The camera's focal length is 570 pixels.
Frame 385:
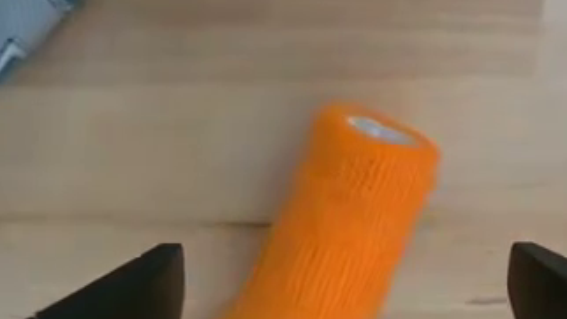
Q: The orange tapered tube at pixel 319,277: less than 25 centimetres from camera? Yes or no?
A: Yes
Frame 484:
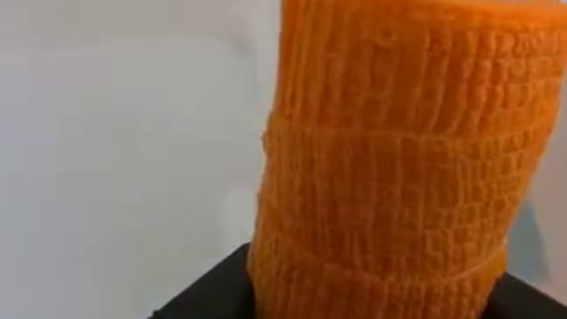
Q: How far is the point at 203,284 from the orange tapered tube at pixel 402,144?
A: About 3.6 centimetres
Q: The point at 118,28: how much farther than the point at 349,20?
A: About 24.5 centimetres
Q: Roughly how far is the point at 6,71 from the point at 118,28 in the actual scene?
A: About 6.0 centimetres
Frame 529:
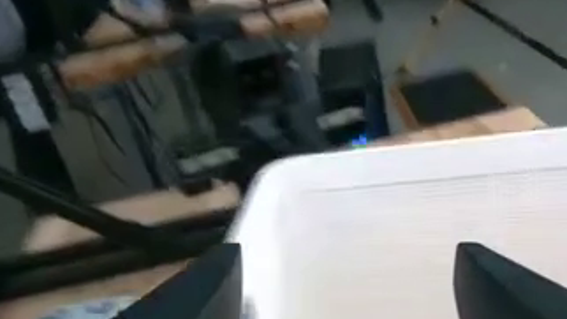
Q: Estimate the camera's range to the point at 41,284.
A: About 72.9 centimetres
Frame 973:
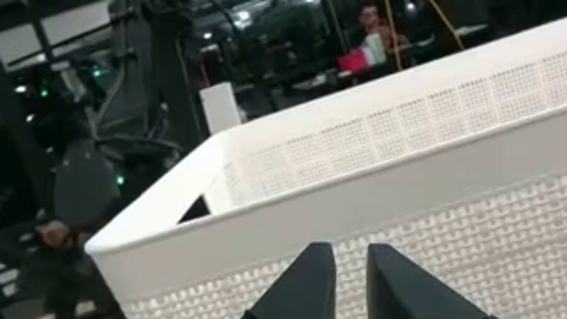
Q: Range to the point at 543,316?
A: About 21.4 centimetres
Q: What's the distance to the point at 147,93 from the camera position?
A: About 60.3 centimetres
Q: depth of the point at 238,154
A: About 50.3 centimetres
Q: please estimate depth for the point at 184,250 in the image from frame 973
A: About 21.5 centimetres
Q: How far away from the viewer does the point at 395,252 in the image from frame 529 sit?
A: About 42.7 centimetres
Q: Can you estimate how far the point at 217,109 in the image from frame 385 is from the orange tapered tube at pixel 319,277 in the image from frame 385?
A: About 6.3 centimetres
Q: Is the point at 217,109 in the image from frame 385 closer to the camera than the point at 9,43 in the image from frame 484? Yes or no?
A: Yes
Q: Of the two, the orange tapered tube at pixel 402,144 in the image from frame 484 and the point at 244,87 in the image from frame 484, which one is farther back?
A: The point at 244,87 in the image from frame 484
